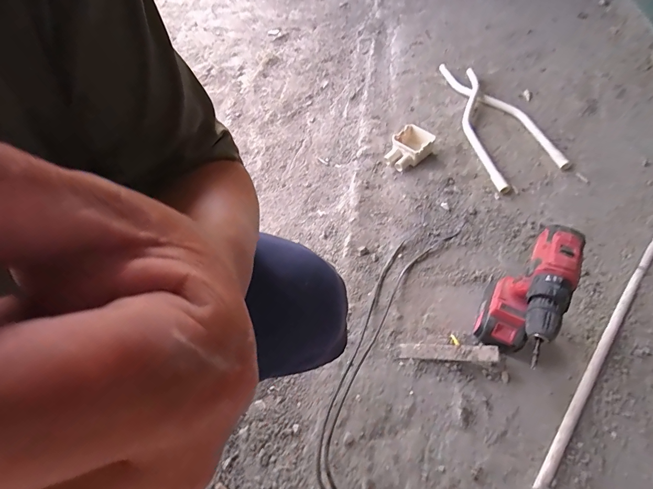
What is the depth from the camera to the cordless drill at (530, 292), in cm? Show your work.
Edges: (563, 226), (502, 352)
Actual size across the line of sight ≈ 20.8 cm
Size in the image = √((563 - 502)² + (352 - 226)²) = 140 px
Focal length ≈ 360 px
Distance from the camera = focal length · actual size / size in the image = 360 · 20.8 / 140 = 53.5 cm
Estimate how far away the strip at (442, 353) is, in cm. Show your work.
Edges: (396, 350), (500, 355)
Actual size across the line of sight ≈ 17.7 cm
Size in the image = √((500 - 396)² + (355 - 350)²) = 104 px
Distance from the camera = focal length · actual size / size in the image = 360 · 17.7 / 104 = 61.3 cm
